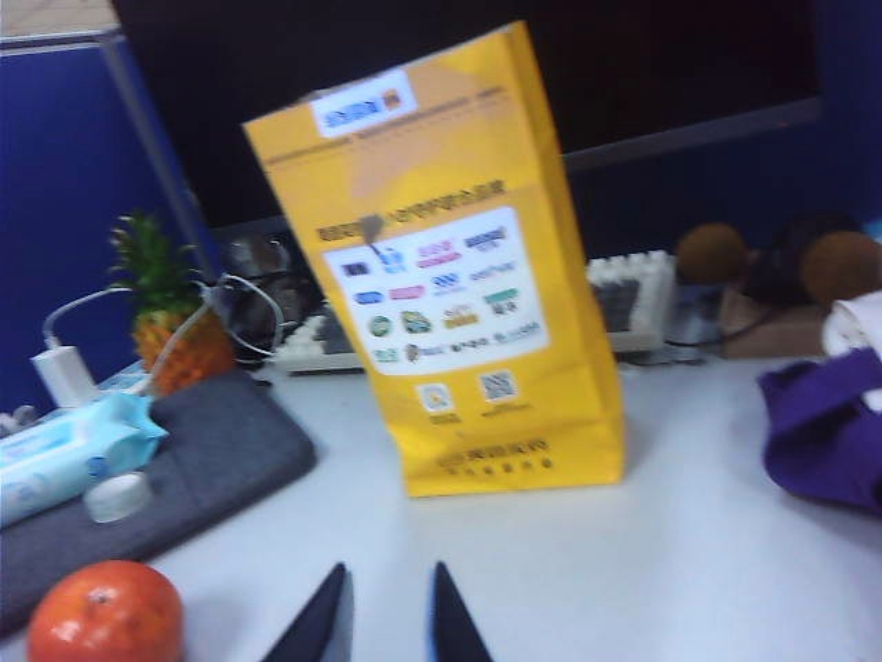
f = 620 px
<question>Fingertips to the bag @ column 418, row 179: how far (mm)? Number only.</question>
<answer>261</answer>
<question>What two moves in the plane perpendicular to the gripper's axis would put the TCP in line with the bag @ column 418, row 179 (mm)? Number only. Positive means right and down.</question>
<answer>[-13, 24]</answer>
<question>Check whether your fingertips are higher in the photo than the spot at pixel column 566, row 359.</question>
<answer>no</answer>
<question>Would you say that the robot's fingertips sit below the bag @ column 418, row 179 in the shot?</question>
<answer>yes</answer>
